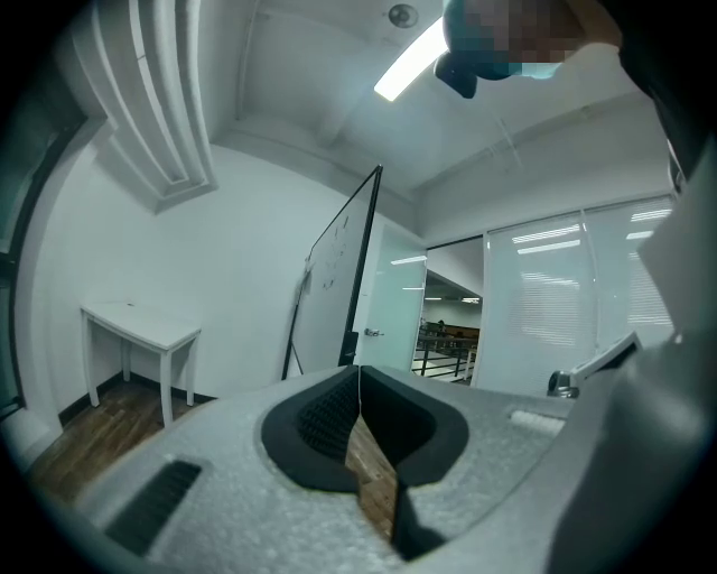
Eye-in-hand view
### I'd like the distance from the camera to point 487,379.
1.4 m

### I'd like the distance from the camera to point 373,149.
2.2 m

### I'd like the distance from the camera to point 400,154.
2.2 m

